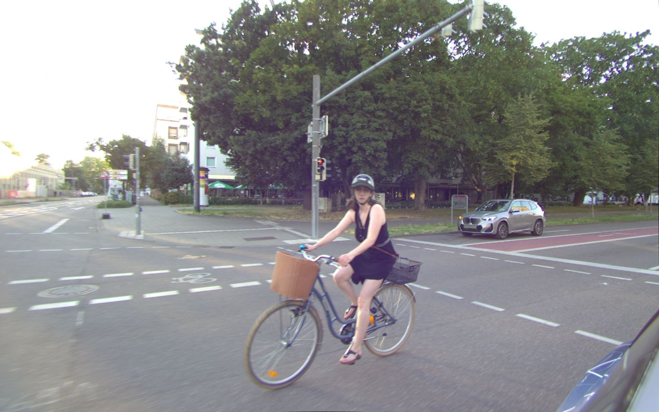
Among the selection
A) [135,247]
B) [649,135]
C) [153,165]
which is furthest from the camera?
[153,165]

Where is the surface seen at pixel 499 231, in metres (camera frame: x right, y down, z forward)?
(6.96, 1.15, 13.61)

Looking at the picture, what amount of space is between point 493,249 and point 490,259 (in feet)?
7.32

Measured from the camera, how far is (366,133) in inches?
675

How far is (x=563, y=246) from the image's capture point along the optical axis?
11.1m

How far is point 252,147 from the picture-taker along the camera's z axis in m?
17.5

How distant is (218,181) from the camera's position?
44.3 metres

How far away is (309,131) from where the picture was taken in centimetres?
1527

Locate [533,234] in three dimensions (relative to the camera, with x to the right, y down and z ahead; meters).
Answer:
(8.96, 1.34, 14.66)

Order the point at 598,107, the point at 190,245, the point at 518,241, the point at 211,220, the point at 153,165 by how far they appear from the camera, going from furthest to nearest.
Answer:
the point at 153,165, the point at 598,107, the point at 211,220, the point at 518,241, the point at 190,245

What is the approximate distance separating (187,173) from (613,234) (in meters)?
39.1

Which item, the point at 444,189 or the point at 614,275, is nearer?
the point at 614,275

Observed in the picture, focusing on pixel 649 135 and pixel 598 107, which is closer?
pixel 598 107

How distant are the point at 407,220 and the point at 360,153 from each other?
19.7ft

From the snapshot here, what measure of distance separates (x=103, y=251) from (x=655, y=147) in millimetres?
42319

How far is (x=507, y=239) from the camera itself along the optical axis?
13206 mm

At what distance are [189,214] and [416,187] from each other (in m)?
17.3

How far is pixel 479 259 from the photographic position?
8796 mm

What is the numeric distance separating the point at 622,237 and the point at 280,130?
15.8 m

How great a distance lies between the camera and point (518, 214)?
46.5ft

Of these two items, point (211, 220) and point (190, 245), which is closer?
point (190, 245)

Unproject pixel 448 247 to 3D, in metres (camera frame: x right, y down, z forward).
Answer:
(3.93, 1.40, 10.88)

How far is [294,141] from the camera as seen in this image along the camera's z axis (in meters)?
17.8
